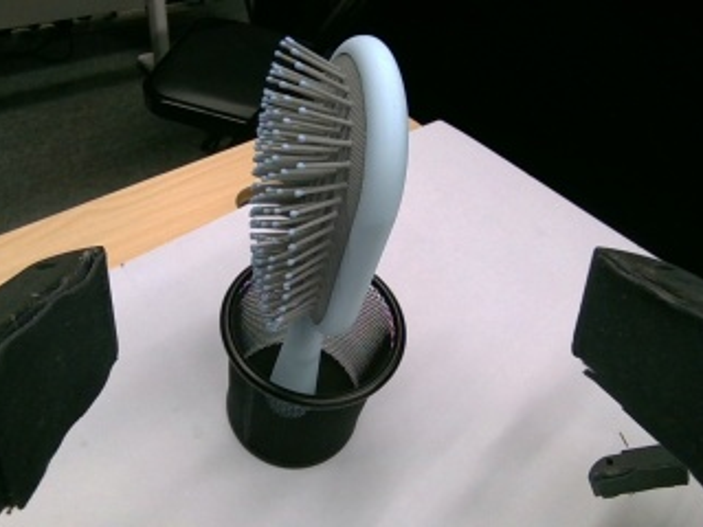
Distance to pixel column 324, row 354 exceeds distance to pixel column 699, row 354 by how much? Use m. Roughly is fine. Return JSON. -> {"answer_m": 0.25}
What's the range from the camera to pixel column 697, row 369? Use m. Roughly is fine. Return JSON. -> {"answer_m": 0.07}
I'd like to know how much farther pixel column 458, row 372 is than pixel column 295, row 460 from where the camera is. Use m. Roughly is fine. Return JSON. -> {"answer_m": 0.07}
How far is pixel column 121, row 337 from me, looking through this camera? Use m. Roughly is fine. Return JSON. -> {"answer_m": 0.31}
